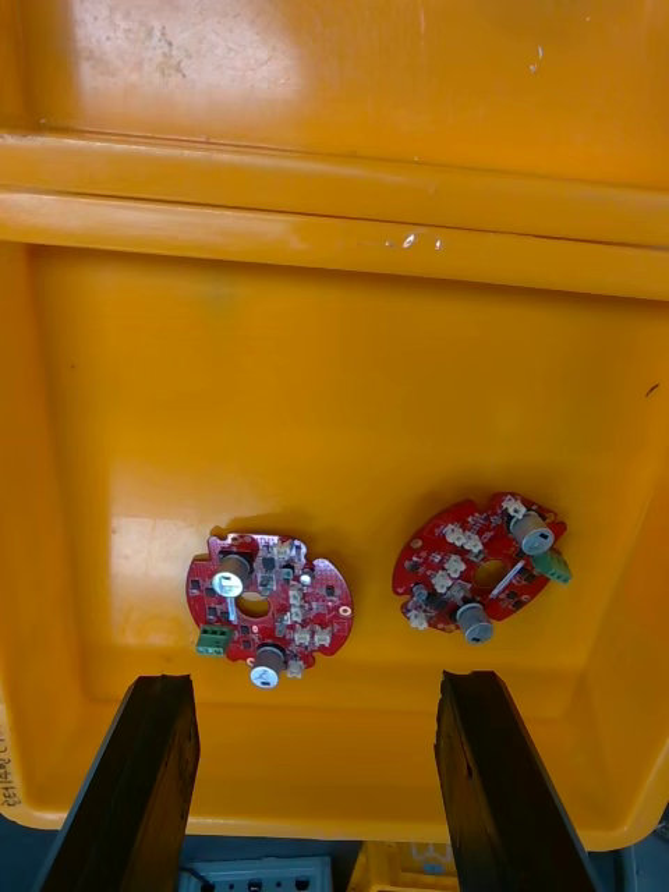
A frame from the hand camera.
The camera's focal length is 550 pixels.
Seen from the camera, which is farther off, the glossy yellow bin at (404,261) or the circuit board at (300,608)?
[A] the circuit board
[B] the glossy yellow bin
A
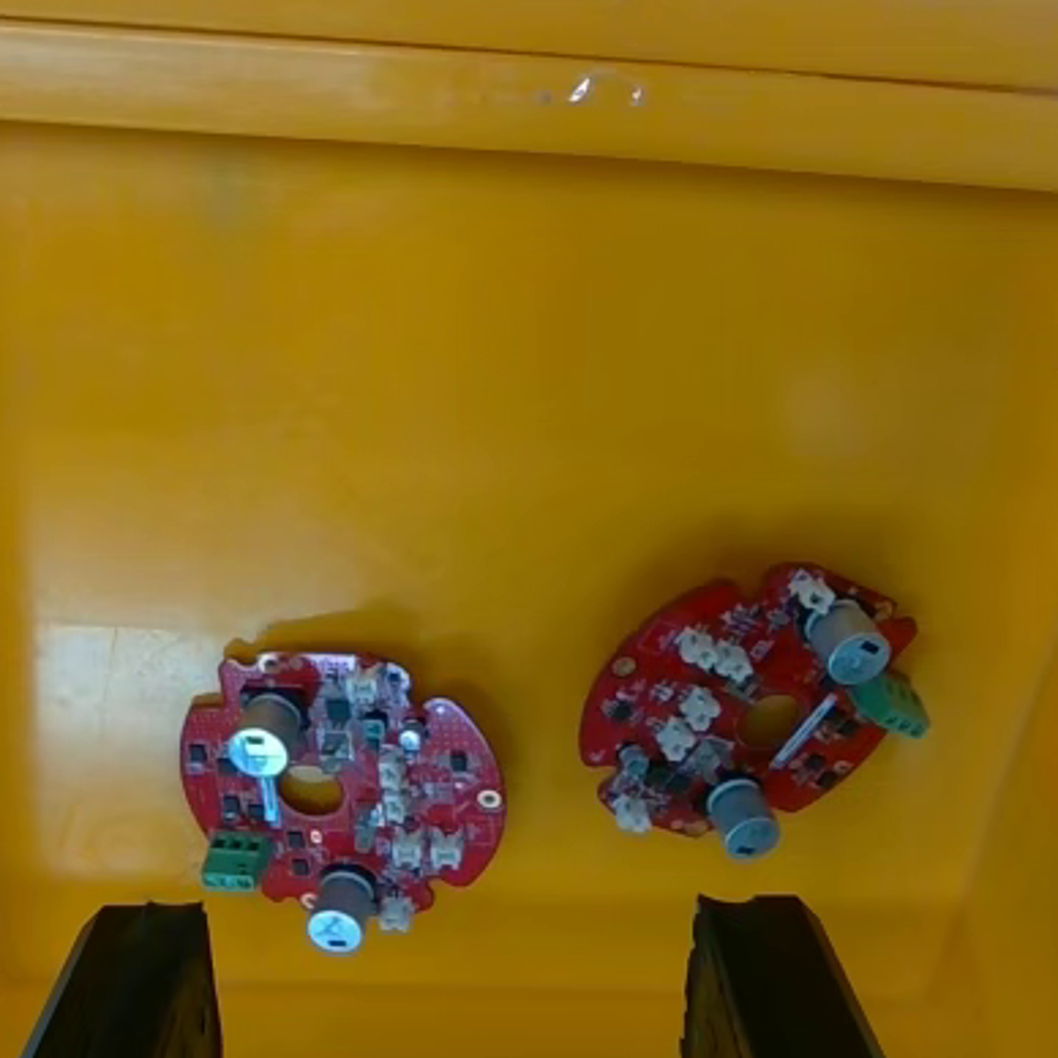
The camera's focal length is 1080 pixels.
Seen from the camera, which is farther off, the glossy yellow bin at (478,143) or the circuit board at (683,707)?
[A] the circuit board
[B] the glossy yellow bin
A
